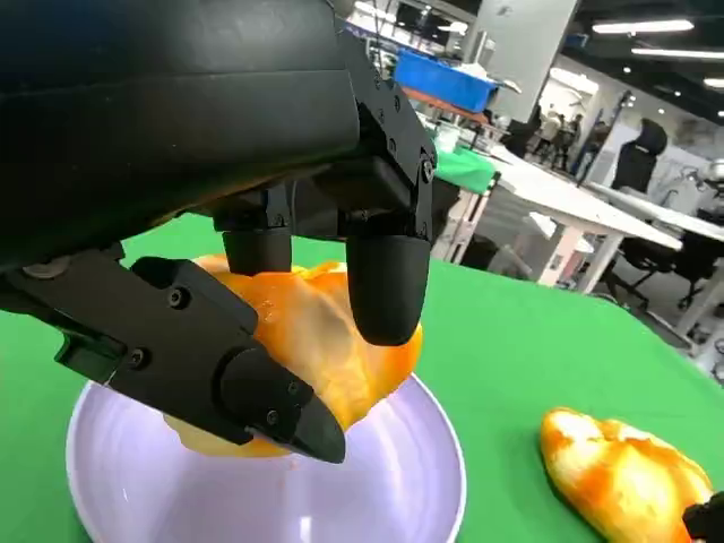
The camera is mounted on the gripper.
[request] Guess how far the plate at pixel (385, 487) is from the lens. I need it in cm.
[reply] 24.1 centimetres
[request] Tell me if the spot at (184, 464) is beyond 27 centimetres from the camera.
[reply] No
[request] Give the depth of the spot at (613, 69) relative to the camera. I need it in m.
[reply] 5.152 metres
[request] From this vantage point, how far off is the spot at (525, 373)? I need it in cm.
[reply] 40.3 centimetres
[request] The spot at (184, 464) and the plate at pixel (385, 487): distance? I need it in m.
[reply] 0.104 metres
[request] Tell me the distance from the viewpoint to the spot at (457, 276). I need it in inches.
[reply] 22.4 inches
